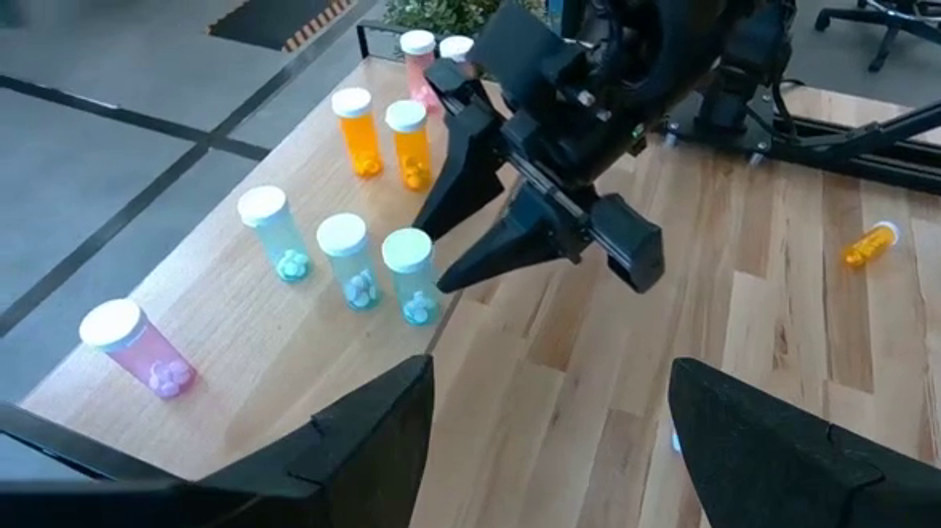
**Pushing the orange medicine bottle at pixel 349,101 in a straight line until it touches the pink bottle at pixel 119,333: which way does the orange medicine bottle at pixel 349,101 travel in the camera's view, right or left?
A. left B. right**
A

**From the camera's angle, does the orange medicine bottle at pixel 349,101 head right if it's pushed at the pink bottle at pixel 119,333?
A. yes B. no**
B

